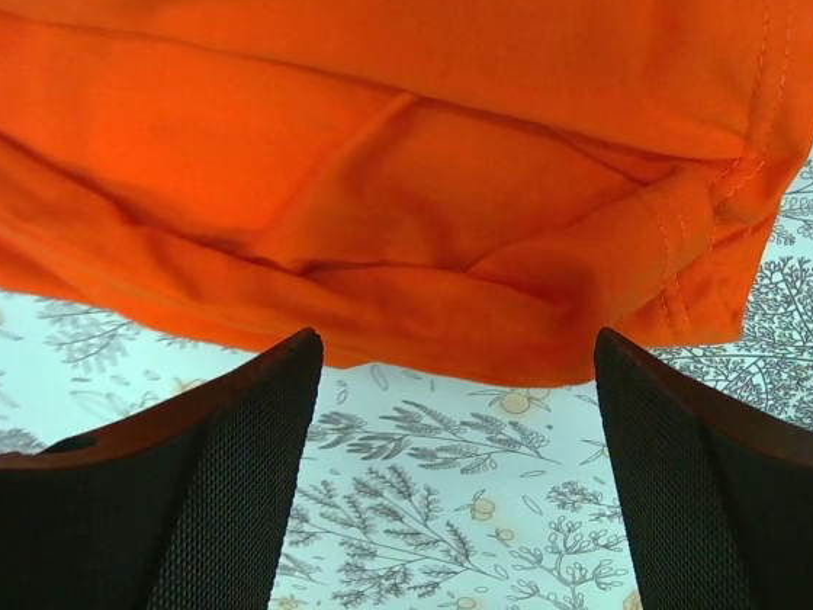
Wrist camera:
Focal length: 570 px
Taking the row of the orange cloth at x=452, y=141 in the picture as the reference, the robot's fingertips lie below it.
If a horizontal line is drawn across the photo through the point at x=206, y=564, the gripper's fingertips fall above it.
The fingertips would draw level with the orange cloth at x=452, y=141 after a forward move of 6.3 centimetres.
